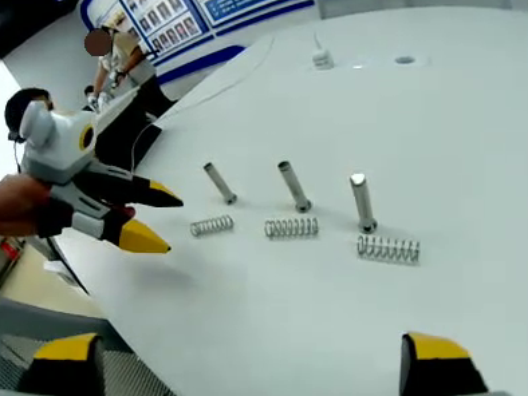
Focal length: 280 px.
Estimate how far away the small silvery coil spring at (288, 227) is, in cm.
27.5
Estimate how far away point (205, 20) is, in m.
2.47
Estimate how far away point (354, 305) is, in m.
0.19
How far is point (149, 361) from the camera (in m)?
0.23
